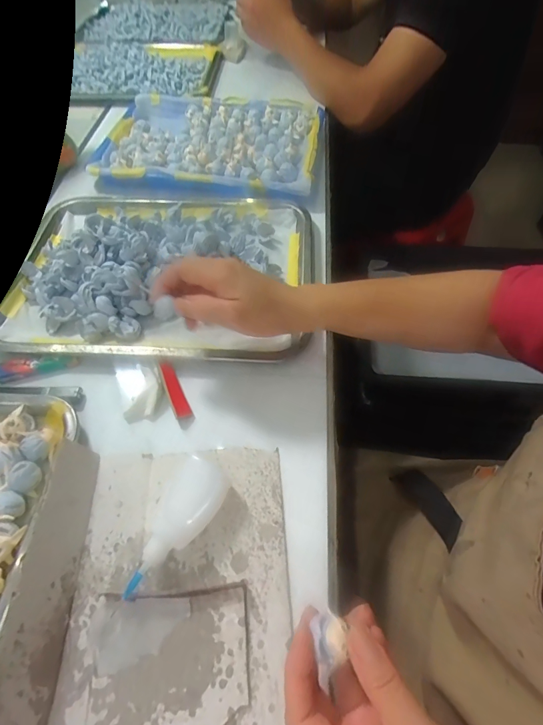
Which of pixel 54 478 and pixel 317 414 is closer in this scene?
pixel 54 478

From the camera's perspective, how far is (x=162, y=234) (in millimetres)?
463

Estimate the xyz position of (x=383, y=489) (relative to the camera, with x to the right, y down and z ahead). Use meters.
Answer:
(0.134, 0.152, 0.459)

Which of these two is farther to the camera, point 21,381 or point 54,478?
point 21,381

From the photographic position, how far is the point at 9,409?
0.36m

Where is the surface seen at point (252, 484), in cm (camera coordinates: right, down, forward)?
(-1.6, 10.2, 32.3)

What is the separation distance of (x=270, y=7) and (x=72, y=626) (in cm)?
90.0

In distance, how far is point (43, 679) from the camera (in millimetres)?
242

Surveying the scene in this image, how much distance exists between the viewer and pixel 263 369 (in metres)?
0.39

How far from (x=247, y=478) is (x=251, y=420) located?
57 mm

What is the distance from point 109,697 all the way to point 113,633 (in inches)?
1.32

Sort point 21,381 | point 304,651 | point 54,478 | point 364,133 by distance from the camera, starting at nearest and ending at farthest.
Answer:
point 304,651, point 54,478, point 21,381, point 364,133

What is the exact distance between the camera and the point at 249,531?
0.991 feet

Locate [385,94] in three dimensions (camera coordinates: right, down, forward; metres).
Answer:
(0.222, -0.519, 0.744)

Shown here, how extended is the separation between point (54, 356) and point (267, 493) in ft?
0.84

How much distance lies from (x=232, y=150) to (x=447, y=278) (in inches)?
15.73

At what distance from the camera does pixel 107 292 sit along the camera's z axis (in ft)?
1.33

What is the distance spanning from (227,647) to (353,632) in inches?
3.70

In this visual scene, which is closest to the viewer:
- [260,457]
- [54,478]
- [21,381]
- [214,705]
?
[214,705]

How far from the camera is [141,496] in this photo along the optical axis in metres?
0.32

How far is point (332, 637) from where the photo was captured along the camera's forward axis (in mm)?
221

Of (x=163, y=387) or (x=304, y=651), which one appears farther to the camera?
(x=163, y=387)

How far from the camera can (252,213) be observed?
506 millimetres
